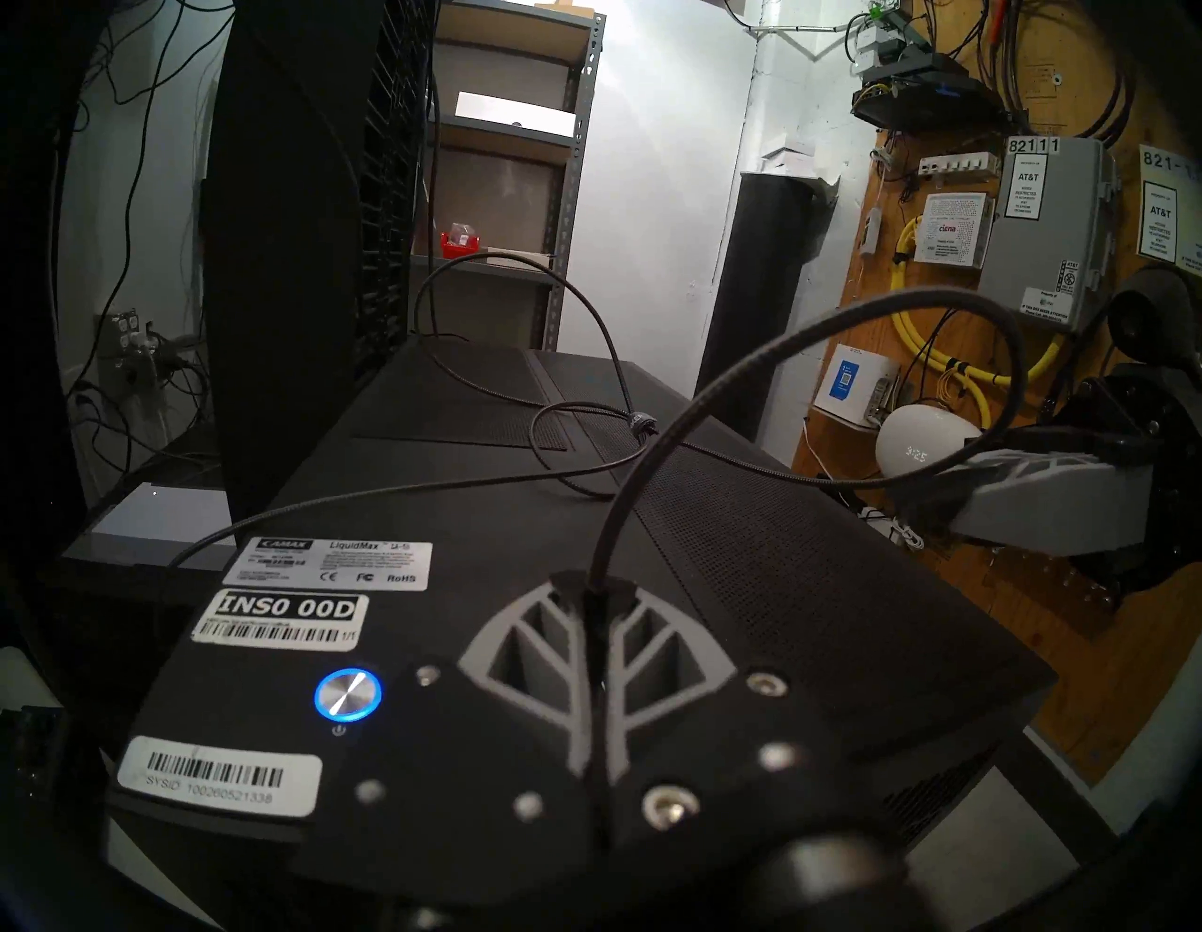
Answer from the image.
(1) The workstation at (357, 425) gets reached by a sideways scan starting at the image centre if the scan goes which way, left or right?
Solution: Left.
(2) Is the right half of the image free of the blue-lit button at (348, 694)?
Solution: Yes.
